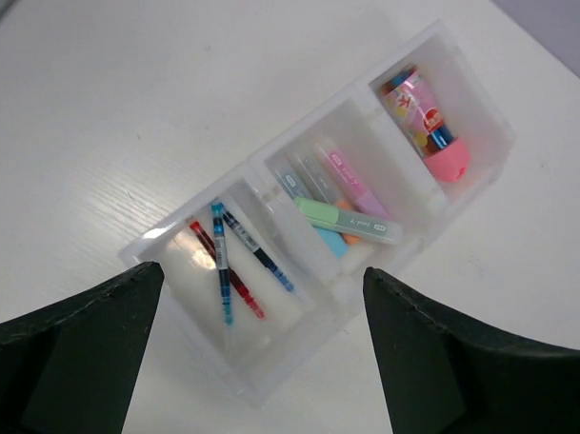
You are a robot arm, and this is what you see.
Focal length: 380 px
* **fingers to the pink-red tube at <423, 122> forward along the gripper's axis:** 9.9 inches
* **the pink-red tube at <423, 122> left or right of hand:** right
